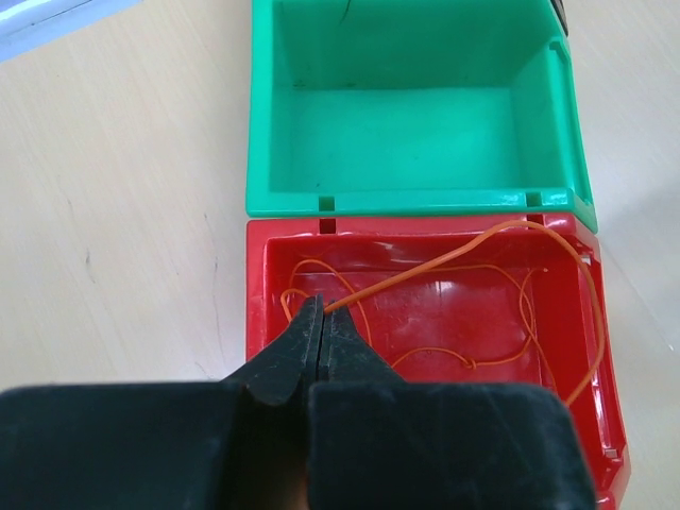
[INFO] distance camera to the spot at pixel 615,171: 26.5 centimetres
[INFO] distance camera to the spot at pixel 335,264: 22.2 centimetres
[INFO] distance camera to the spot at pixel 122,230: 25.9 centimetres
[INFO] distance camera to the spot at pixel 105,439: 3.1 centimetres
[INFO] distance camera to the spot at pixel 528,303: 24.6 centimetres
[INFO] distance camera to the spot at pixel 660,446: 23.3 centimetres
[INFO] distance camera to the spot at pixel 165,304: 25.0 centimetres
